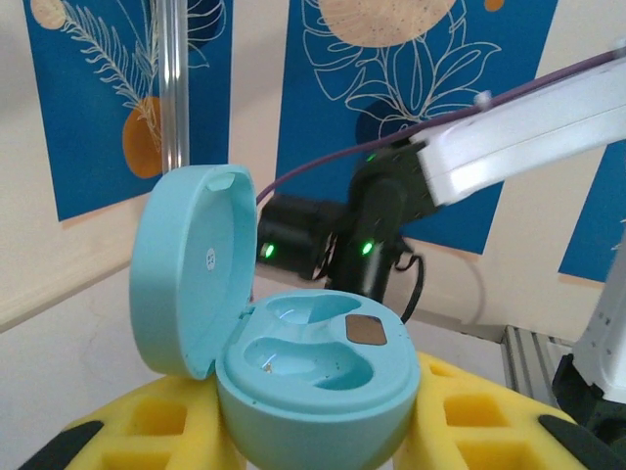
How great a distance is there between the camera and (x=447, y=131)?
11.24 inches

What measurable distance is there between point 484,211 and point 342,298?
0.640 m

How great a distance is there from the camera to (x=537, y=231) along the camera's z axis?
64.7 cm

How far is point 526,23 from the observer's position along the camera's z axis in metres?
0.569

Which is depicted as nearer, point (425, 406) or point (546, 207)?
point (425, 406)

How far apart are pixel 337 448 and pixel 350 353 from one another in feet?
0.059

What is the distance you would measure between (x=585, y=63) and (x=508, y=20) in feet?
1.215

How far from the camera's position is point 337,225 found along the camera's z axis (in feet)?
1.062

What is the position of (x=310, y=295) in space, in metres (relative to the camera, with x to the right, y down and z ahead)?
(-0.001, 0.016, 0.100)

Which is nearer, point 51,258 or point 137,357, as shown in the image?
point 137,357

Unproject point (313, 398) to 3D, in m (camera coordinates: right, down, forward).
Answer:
(0.000, 0.026, 0.060)

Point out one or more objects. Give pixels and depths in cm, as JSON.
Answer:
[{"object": "open turquoise charging case", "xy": [318, 376], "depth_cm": 7.4}]

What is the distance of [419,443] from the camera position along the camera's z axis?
6.1cm

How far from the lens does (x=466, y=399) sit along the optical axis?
0.228ft

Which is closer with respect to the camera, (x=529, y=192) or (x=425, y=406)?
(x=425, y=406)

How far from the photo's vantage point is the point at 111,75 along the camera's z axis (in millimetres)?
661

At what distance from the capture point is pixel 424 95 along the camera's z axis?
64.6cm

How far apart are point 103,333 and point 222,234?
586mm
